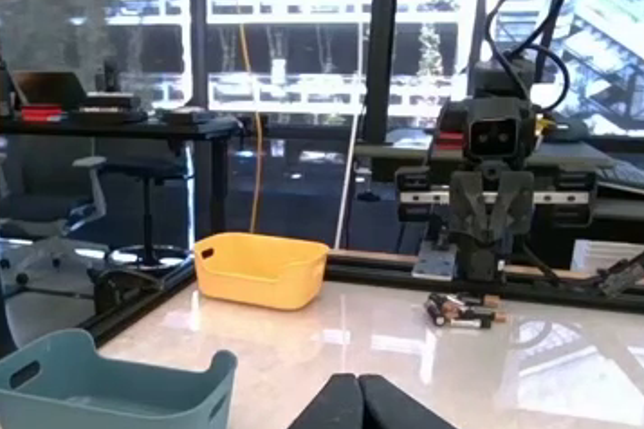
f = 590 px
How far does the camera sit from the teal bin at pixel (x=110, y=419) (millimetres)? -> The depth is 338 millimetres.
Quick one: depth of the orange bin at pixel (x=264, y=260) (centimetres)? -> That's 73.9 centimetres.
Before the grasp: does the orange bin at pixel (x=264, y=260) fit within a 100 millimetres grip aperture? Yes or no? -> No.
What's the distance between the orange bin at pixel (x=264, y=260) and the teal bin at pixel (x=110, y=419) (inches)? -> I'd say 16.7 inches.
